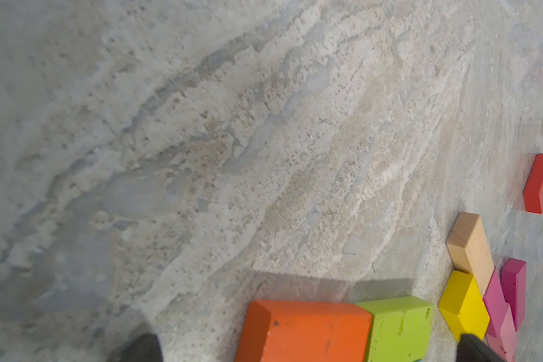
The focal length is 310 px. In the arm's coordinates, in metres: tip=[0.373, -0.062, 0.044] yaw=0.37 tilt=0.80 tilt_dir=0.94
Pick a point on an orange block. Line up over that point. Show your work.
Orange block: at (295, 335)
Going straight down, the gripper lands at: (277, 321)
Error right in the picture ≈ 0.008 m
Error up in the picture ≈ -0.008 m
Picture right, in the arm's axes = (cos(yaw), sin(yaw)) = (cos(0.37), sin(0.37)) = (0.932, 0.362)
Picture up, in the arm's axes = (-sin(yaw), cos(yaw)) = (-0.362, 0.932)
Move = error right · picture right + error up · picture up = 0.008 · (0.932, 0.362) + (-0.008) · (-0.362, 0.932) = (0.010, -0.005) m
Target = tip + move = (0.373, -0.062) + (0.010, -0.005) = (0.383, -0.067) m
Length of the move = √(0.010² + (-0.005)²) = 0.011 m
Lined up already (within 0.02 m)? 0.011 < 0.02, so yes
